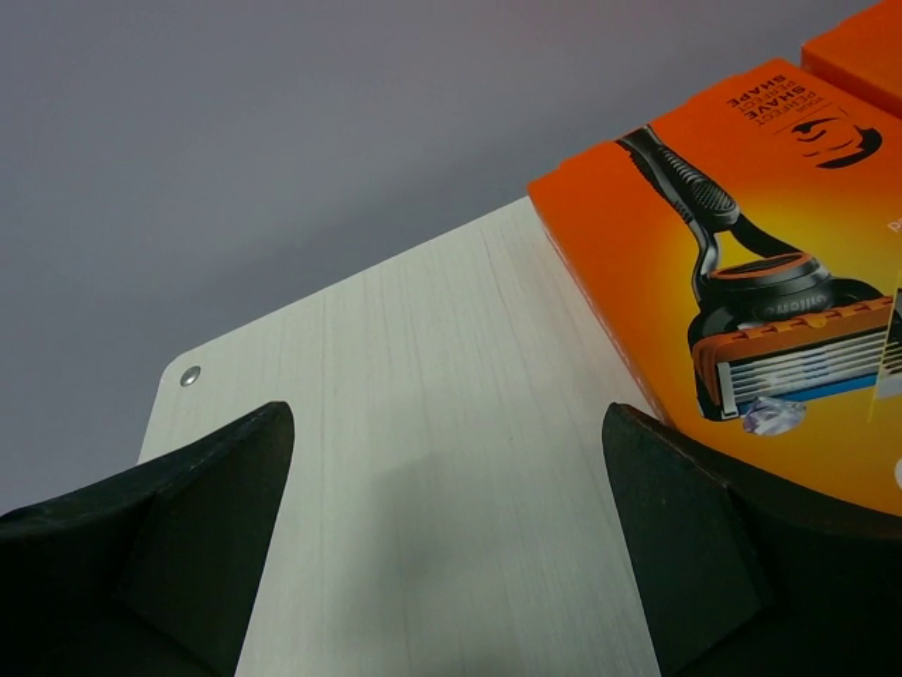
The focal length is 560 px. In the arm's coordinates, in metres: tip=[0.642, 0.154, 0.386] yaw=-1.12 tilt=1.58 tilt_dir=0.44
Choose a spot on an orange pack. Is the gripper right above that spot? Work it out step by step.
Orange pack: pixel (727, 236)
Where the gripper would land: (480, 456)
Offset right in the picture ≈ 0.085 m
Offset up in the picture ≈ 0.036 m
Picture right, in the arm's axes = (cos(yaw), sin(yaw)) = (cos(-1.12), sin(-1.12)) = (0.436, -0.900)
Picture up, in the arm's axes = (-sin(yaw), cos(yaw)) = (0.900, 0.436)
Move = offset right × picture right + offset up × picture up = 0.085 × (0.436, -0.900) + 0.036 × (0.900, 0.436) = (0.069, -0.061) m
Target = tip + move = (0.642, 0.154) + (0.069, -0.061) = (0.711, 0.093) m
Distance to move = √(0.069² + (-0.061)²) = 0.092 m
Lined up (within 0.02 m)? 0.092 ≥ 0.02, so no
